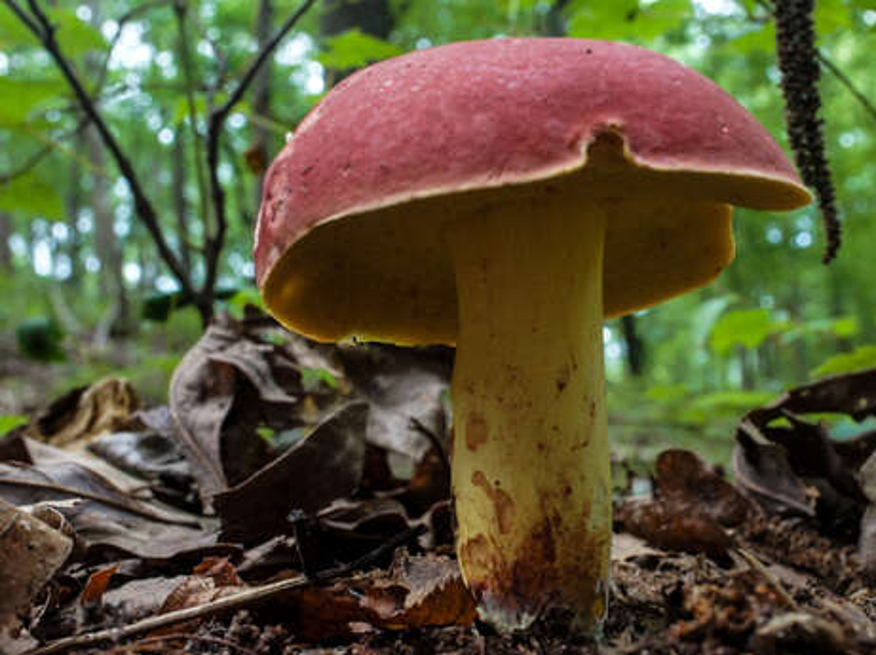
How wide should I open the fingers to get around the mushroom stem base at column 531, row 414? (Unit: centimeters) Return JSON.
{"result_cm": 2.7}
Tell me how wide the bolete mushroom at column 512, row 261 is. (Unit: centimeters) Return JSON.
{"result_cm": 9.9}
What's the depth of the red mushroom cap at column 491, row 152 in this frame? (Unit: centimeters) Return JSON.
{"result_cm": 13.9}
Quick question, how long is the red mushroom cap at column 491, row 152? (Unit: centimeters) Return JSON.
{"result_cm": 8.0}
